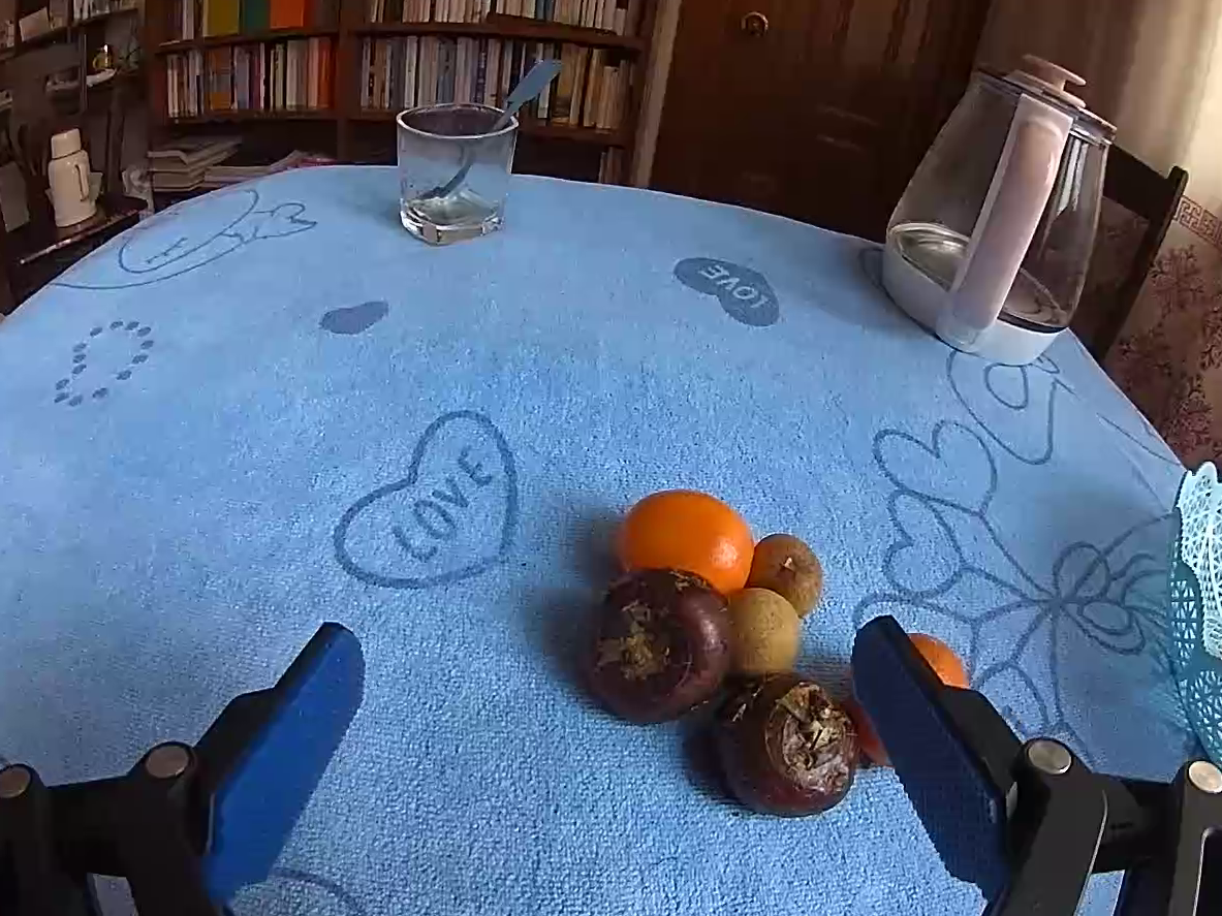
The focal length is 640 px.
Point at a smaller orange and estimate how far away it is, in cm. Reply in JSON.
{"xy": [691, 532], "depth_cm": 18.3}
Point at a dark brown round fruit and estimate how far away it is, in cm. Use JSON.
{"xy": [656, 662], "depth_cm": 15.8}
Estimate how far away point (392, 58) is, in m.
1.423
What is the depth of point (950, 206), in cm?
38.8
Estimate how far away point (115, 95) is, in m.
1.318
